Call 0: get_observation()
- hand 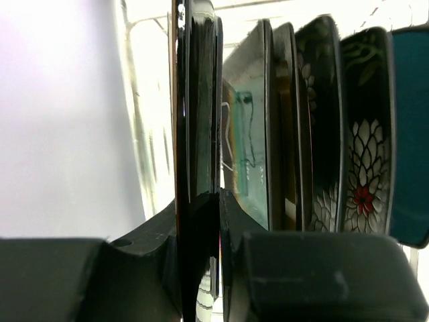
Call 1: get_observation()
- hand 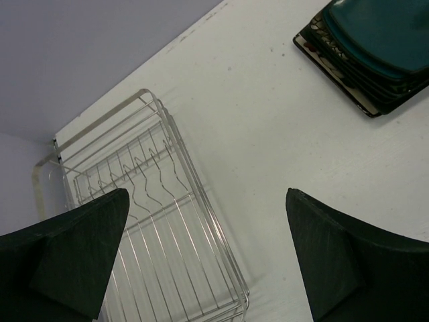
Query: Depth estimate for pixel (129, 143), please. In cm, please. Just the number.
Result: 58
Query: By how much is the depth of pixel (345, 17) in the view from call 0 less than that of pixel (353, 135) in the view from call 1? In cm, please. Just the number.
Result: 9
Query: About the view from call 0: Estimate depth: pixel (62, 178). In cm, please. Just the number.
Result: 29
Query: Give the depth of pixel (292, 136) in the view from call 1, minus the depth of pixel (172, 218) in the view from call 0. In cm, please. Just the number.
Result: 36
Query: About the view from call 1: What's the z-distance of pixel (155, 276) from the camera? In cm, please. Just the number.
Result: 49
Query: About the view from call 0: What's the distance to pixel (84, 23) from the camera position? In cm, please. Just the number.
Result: 33
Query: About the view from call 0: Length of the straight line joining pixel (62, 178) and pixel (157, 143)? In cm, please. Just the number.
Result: 15
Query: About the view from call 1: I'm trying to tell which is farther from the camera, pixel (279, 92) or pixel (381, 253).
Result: pixel (279, 92)
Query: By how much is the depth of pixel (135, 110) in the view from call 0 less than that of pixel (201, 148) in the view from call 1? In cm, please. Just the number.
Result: 12
